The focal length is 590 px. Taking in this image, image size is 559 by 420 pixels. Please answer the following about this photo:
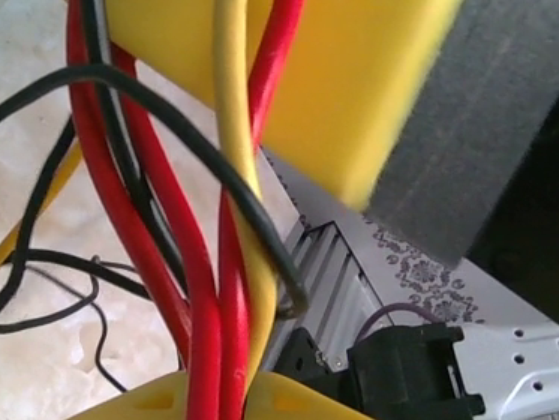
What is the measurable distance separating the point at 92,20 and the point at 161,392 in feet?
0.170

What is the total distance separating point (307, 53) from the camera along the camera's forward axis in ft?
0.207

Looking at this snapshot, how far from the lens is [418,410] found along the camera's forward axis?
1.271 feet

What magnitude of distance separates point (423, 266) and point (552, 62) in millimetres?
679

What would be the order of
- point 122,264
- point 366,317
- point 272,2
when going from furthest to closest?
point 366,317 → point 122,264 → point 272,2

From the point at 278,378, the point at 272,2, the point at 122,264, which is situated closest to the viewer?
the point at 272,2

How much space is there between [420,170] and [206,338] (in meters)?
0.034

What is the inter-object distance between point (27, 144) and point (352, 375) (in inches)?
10.84

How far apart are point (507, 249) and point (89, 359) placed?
0.929ft

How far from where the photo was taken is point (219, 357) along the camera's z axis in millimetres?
65

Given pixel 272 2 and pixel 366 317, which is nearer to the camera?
pixel 272 2

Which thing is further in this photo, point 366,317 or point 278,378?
point 366,317

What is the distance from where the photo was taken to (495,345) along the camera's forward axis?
0.402 metres

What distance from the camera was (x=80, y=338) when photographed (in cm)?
33.5

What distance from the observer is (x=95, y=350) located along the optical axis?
1.122ft

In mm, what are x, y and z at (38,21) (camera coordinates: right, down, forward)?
(-177, -138, 411)

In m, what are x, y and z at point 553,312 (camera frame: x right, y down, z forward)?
(0.046, 0.017, 0.105)

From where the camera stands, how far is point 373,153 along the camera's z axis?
6.8 centimetres

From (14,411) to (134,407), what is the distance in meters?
0.244

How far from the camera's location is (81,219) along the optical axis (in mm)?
373

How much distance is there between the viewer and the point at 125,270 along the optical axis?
0.388 m

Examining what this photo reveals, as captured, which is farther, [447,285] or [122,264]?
[447,285]

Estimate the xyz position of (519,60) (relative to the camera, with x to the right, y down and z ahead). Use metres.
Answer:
(0.029, -0.019, 0.076)
